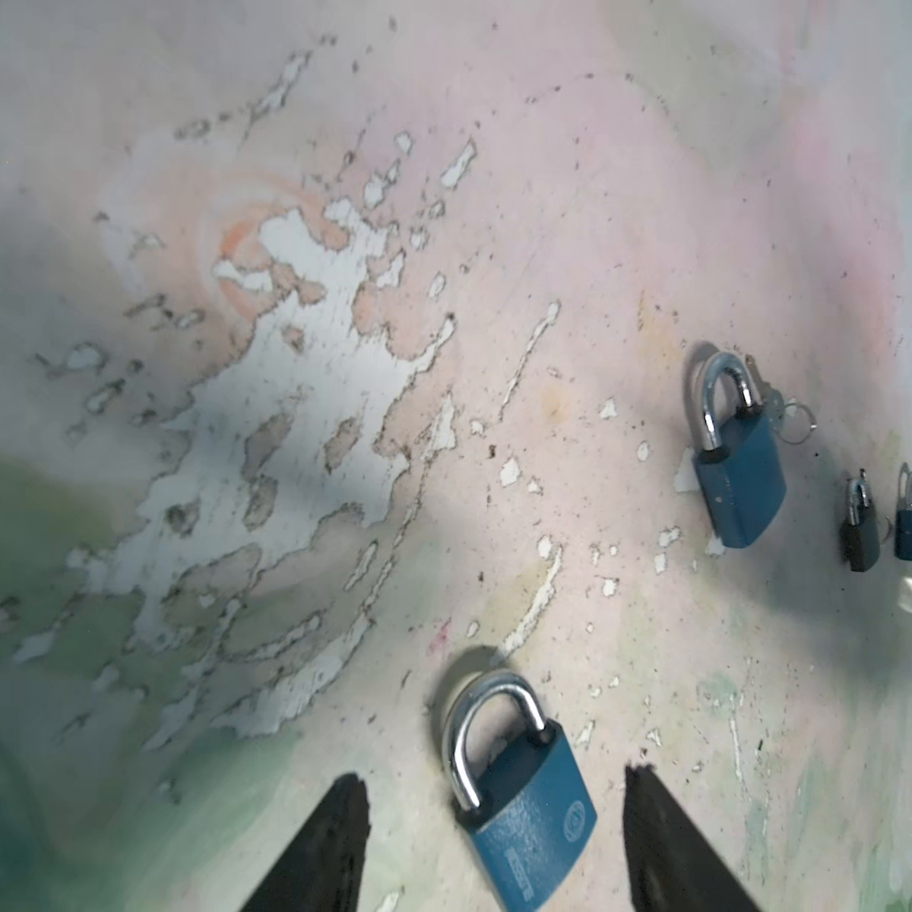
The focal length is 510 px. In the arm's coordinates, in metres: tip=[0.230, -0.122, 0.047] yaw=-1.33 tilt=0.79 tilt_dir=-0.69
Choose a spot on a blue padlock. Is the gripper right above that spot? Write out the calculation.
Blue padlock: at (524, 822)
Spot straight below the gripper: (381, 718)
Gap right in the image: about 0.034 m
Gap up in the image: about -0.031 m
Image right, in the arm's axes = (cos(yaw), sin(yaw)) = (cos(-1.33), sin(-1.33)) = (0.238, -0.971)
Image up, in the arm's axes = (-sin(yaw), cos(yaw)) = (0.971, 0.238)
Move = gap right * image right + gap up * image up = 0.034 * (0.238, -0.971) + (-0.031) * (0.971, 0.238) = (-0.022, -0.040) m
New position = tip + move = (0.230, -0.122) + (-0.022, -0.040) = (0.208, -0.162) m
Distance to move = sqrt((-0.022)^2 + (-0.040)^2) = 0.046 m
Lined up (within 0.02 m)? 0.046 >= 0.02, so no
